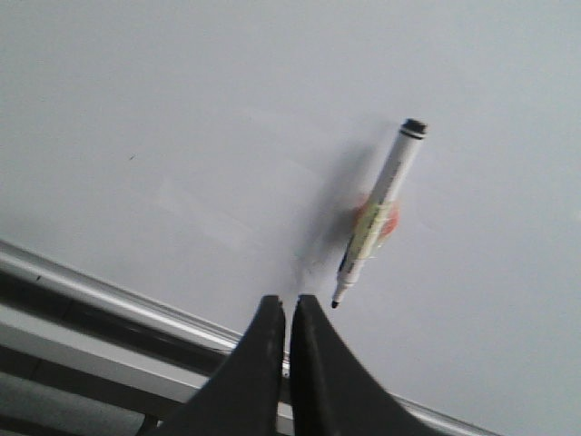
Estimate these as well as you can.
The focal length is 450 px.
[request] Quick one: is the marker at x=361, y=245 leftward of the tool tip?
[reply] No
[request] how far forward must the claw go to be level with the marker
(Unit: cm)
[reply] That'd be 15.8 cm.
